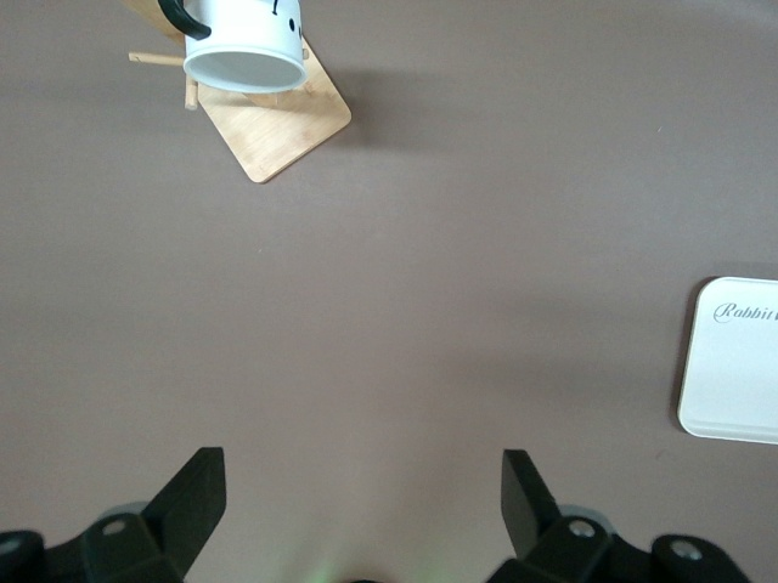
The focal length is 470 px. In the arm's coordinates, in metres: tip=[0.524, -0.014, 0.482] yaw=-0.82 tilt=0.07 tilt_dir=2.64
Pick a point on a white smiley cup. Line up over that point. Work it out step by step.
White smiley cup: at (244, 43)
Going straight down, the gripper lands at: (409, 302)
Offset right in the image ≈ -0.104 m
Offset up in the image ≈ 0.226 m
Image right, in the arm's axes = (cos(yaw), sin(yaw)) = (cos(-0.82), sin(-0.82)) = (0.682, -0.731)
Image up, in the arm's axes = (-sin(yaw), cos(yaw)) = (0.731, 0.682)
Move = offset right × image right + offset up × image up = -0.104 × (0.682, -0.731) + 0.226 × (0.731, 0.682) = (0.094, 0.230) m
Target = tip + move = (0.524, -0.014) + (0.094, 0.230) = (0.618, 0.216) m
Distance to move = √(0.094² + 0.230²) = 0.248 m
Lined up before the move (within 0.02 m)? 0.248 ≥ 0.02, so no
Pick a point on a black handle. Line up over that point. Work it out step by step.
Black handle: at (190, 30)
Going straight down, the gripper lands at: (409, 302)
Offset right in the image ≈ -0.137 m
Offset up in the image ≈ 0.231 m
Image right, in the arm's axes = (cos(yaw), sin(yaw)) = (cos(-0.82), sin(-0.82)) = (0.682, -0.731)
Image up, in the arm's axes = (-sin(yaw), cos(yaw)) = (0.731, 0.682)
Move = offset right × image right + offset up × image up = -0.137 × (0.682, -0.731) + 0.231 × (0.731, 0.682) = (0.075, 0.258) m
Target = tip + move = (0.524, -0.014) + (0.075, 0.258) = (0.599, 0.244) m
Distance to move = √(0.075² + 0.258²) = 0.269 m
Lined up before the move (within 0.02 m)? 0.269 ≥ 0.02, so no
